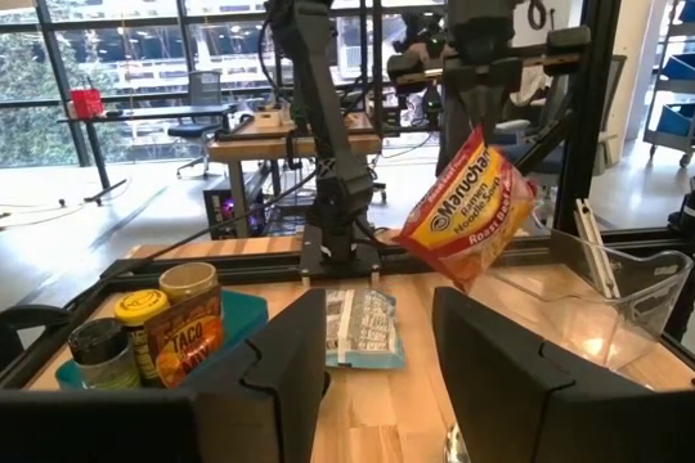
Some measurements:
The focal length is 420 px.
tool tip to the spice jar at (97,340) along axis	8.2 in.
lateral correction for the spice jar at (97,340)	Left.
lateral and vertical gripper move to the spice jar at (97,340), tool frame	9.0 in to the left, then 6.0 in down.
